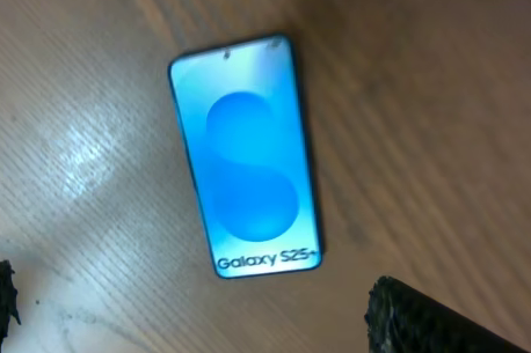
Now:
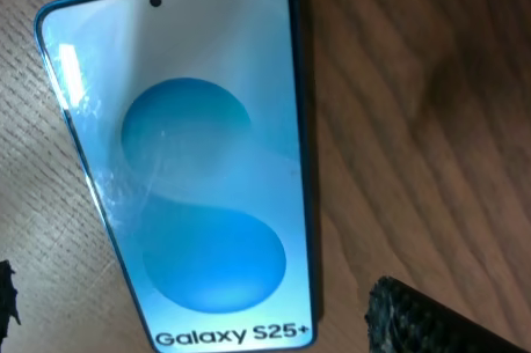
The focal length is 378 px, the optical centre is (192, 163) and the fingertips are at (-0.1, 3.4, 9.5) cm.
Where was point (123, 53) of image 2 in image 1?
[209, 82]
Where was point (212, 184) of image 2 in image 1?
[252, 151]
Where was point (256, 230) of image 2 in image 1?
[279, 182]
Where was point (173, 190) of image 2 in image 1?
[231, 155]
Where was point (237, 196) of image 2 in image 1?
[267, 159]
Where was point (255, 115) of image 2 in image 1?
[275, 110]
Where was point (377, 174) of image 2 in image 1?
[348, 147]
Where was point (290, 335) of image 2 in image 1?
[304, 257]
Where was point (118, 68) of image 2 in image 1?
[206, 89]
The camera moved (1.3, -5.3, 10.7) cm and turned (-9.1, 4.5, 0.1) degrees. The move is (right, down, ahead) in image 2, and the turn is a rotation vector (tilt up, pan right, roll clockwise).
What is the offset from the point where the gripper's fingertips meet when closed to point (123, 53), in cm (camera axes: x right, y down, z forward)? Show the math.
Match in image 1: (209, 82)
Lens distortion: small
Without the rotation = (209, 82) rotated by (9.1, -4.5, -0.1) degrees = (179, 16)
Disparity in x = 179 − 123 = 56 px
Pixels from centre = 179 − 192 = -13 px
Depth = (focal length × move right − pixels from centre × move ahead) ÷ disparity = (378 × 1.3 − (-13) × 10.7) ÷ 56 = (491.4 − (-139.1)) ÷ 56 = 630.5 ÷ 56 = 11.3 cm
Right of the camera = (x − centre x) × depth ÷ focal length = (123 − 192) × 11.3 ÷ 378 = -2.1 cm
Down from the camera = (y − centre y) × depth ÷ focal length = (53 − 163) × 11.3 ÷ 378 = -3.3 cm
Offset = (right, down, depth) − fingertips = (-2.1, -3.3, 11.3) − (-0.1, 3.4, 9.5) = (-2.0, -6.7, 1.8) cm
If I closed now, would that point be between the fingertips? no
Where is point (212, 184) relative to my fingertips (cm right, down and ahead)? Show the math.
Match in image 1: (252, 151)
Lens distortion: small
Without the rotation = (252, 151) rotated by (9.1, -4.5, -0.1) degrees = (223, 90)
Disparity in y = 90 − 184 = -94 px
Pixels from centre = 90 − 163 = -73 px
Depth = (focal length × move down − pixels from centre × move ahead) ÷ disparity = (378 × (-5.3) − (-73) × 10.7) ÷ (-94) = (-2003.4 − (-781.1)) ÷ (-94) = -1222.3 ÷ (-94) = 13.0 cm
Right of the camera = (x − centre x) × depth ÷ focal length = (212 − 192) × 13.0 ÷ 378 = 0.7 cm
Down from the camera = (y − centre y) × depth ÷ focal length = (184 − 163) × 13.0 ÷ 378 = 0.7 cm
Offset = (right, down, depth) − fingertips = (0.7, 0.7, 13.0) − (-0.1, 3.4, 9.5) = (0.8, -2.7, 3.5) cm
If I closed now, would that point be between the fingertips? no
